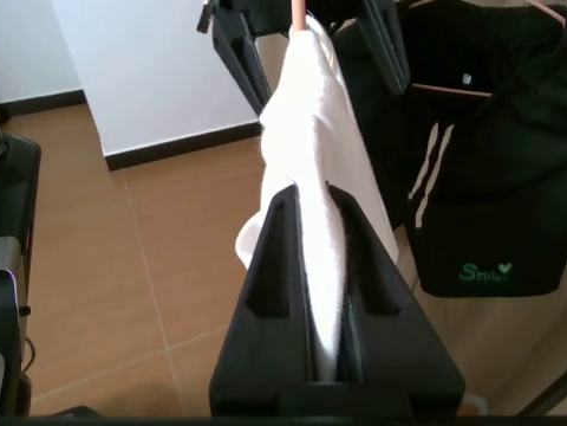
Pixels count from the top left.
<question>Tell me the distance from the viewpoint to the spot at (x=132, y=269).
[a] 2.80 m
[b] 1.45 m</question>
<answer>b</answer>
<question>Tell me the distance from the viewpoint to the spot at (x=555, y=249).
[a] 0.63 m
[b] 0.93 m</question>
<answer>a</answer>
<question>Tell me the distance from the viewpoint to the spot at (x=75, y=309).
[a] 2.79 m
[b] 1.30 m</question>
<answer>b</answer>
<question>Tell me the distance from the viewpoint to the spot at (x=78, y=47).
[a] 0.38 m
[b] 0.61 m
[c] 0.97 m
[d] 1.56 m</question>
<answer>d</answer>
